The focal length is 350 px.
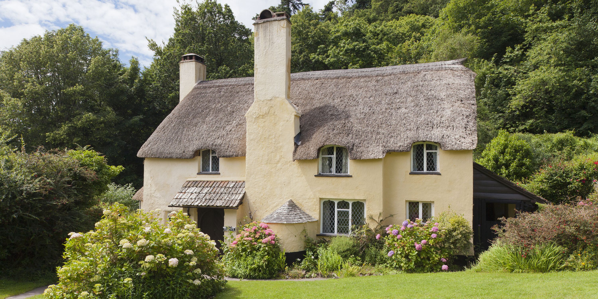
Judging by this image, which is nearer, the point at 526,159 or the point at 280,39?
the point at 280,39

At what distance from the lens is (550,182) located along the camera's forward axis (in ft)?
50.1

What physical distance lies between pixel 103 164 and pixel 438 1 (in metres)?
40.9

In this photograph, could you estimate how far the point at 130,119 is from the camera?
2883cm

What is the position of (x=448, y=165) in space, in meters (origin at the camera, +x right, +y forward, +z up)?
(5.15, 12.05, -0.57)

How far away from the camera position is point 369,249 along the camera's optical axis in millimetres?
11945

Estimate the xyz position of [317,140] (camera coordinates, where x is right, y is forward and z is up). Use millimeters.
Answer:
(682, 13188, 358)

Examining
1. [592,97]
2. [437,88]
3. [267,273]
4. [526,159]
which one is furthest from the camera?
[592,97]

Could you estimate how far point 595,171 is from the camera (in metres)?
14.7

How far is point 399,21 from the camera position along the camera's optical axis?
37.9 meters

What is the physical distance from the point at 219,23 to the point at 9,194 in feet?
77.3

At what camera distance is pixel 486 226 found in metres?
12.9

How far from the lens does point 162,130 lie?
16578 mm

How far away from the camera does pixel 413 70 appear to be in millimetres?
14867

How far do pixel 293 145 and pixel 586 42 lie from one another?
23378 mm

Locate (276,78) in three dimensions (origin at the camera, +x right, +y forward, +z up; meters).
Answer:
(-0.88, 13.93, 2.85)

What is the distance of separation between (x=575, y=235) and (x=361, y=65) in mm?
23029

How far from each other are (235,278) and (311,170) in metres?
4.67

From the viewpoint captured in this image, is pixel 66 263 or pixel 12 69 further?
pixel 12 69

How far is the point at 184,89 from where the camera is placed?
19.3 m

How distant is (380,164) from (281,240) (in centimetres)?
441

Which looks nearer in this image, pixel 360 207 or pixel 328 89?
pixel 360 207

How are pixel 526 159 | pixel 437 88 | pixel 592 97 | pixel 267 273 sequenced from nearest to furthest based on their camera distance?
1. pixel 267 273
2. pixel 437 88
3. pixel 526 159
4. pixel 592 97
